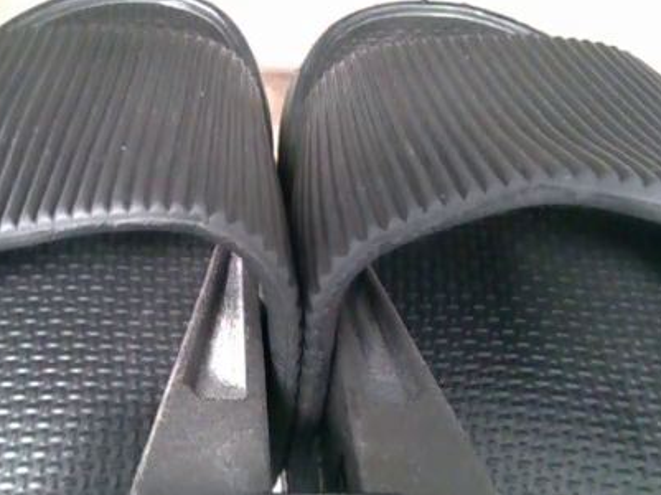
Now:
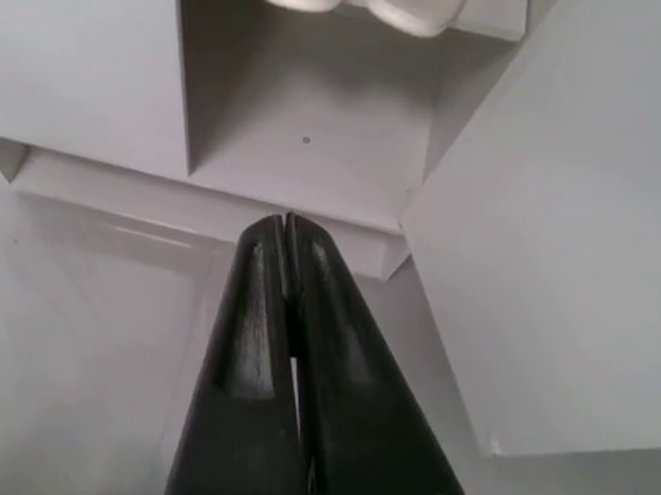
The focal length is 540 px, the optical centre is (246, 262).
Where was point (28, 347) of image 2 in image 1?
out of view
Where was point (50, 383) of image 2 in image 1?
out of view
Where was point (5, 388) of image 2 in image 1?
out of view
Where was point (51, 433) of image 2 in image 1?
out of view
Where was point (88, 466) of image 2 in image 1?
out of view
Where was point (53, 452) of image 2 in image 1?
out of view
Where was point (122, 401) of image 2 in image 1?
out of view
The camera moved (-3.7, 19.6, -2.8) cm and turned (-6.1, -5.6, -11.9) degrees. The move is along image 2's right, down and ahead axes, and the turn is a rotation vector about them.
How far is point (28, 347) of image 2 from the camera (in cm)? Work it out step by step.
Same point in image 1: out of view, so can't triangulate
Estimated depth: about 77.4 cm
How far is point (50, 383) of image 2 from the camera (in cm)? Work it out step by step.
Same point in image 1: out of view, so can't triangulate
Estimated depth: about 75.4 cm
